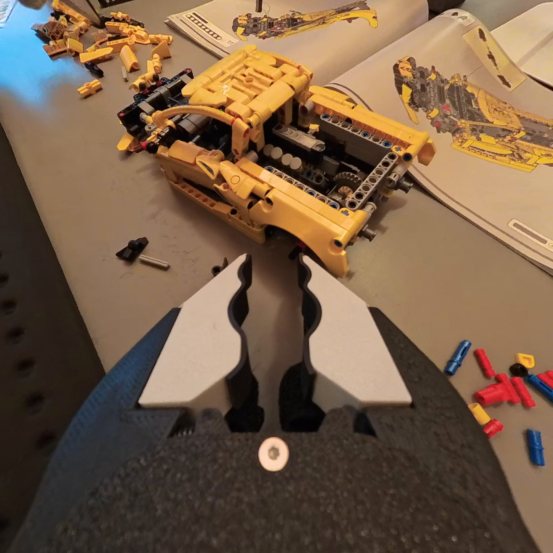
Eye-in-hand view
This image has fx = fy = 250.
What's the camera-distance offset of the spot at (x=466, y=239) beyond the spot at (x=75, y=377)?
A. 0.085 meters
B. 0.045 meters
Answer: B.
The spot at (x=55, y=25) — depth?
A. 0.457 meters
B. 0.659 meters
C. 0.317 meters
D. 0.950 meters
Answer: C.
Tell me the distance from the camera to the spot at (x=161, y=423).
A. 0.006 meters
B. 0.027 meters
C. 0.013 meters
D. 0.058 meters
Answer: D.
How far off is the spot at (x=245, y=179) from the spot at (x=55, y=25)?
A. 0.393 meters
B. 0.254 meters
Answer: A.
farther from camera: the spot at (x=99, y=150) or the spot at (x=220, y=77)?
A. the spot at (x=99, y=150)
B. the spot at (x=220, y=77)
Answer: A.
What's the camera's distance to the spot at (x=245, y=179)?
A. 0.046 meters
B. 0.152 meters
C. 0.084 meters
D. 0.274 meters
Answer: B.
